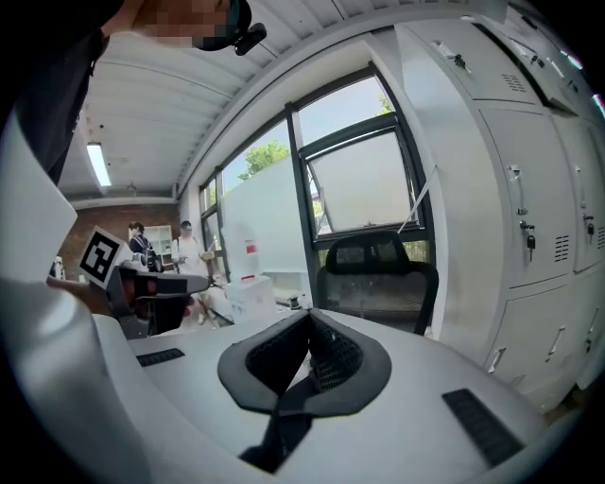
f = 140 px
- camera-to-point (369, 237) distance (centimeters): 57
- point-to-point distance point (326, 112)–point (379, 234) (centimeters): 131
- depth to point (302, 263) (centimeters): 138
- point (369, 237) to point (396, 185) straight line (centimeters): 75
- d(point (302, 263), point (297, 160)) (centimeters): 98
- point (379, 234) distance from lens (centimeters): 54
